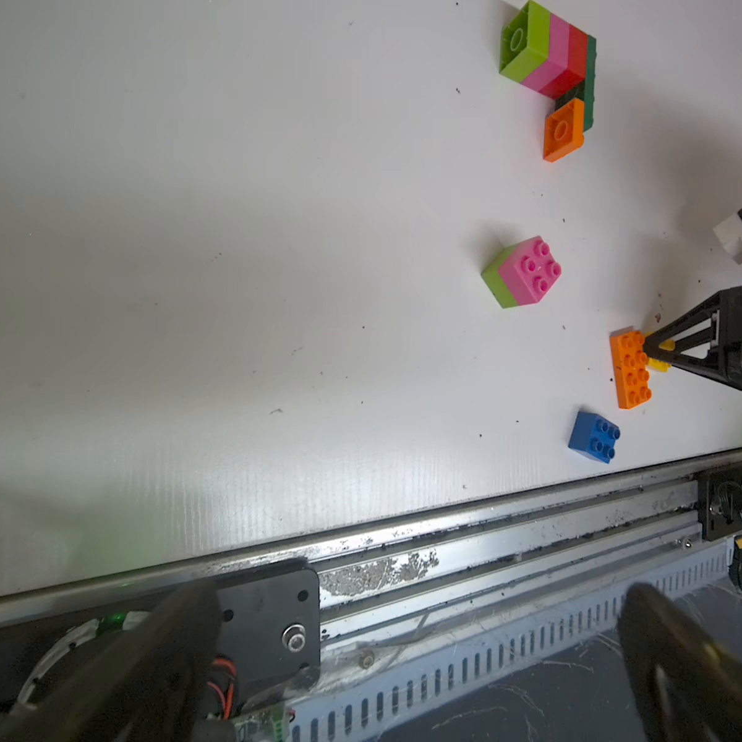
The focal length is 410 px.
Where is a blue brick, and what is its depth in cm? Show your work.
Pixel: (595, 437)
Edges: (572, 429), (616, 442)
Span in the image = sqrt((616 - 572)**2 + (442 - 429)**2) = 46 px
Real span ~ 3.8 cm
Distance from the camera = focal length * real span / span in the image = 410 * 3.8 / 46 = 33.9 cm
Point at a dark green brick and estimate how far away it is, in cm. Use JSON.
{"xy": [589, 69], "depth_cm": 31.1}
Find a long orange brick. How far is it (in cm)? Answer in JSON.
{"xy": [632, 372], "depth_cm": 37.8}
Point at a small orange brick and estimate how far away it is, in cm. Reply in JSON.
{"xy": [564, 131], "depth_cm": 31.9}
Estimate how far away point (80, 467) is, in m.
0.201
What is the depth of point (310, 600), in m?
0.241
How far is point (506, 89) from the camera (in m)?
0.313
